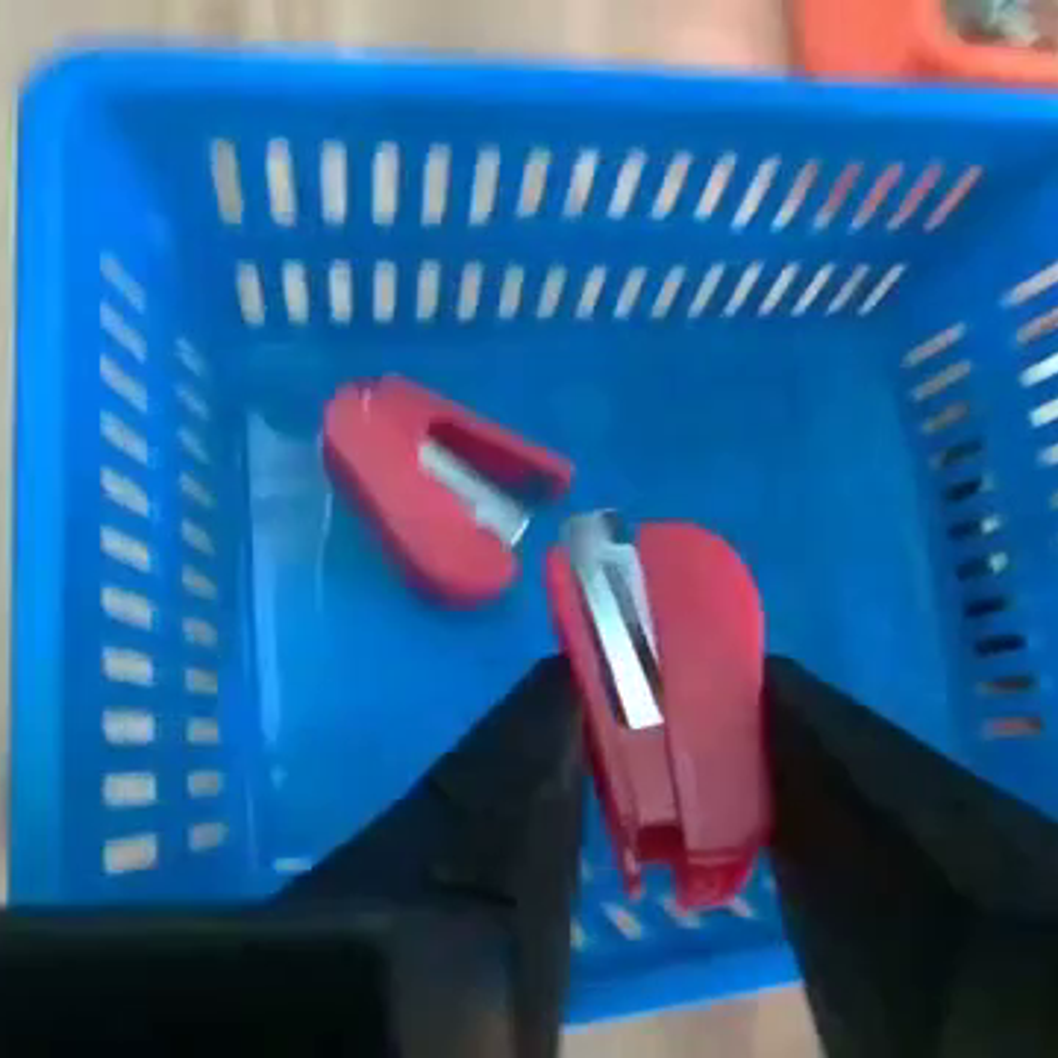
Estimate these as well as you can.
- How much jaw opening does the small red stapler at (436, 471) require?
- 3.3 centimeters
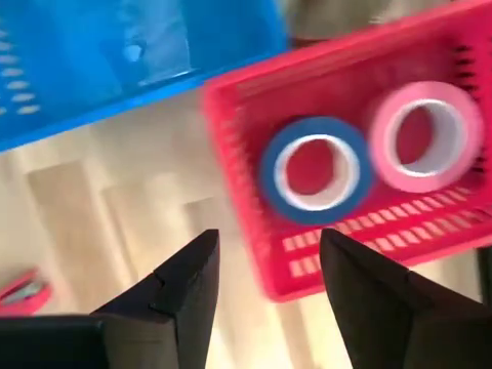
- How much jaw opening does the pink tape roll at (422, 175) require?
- 6.2 centimeters
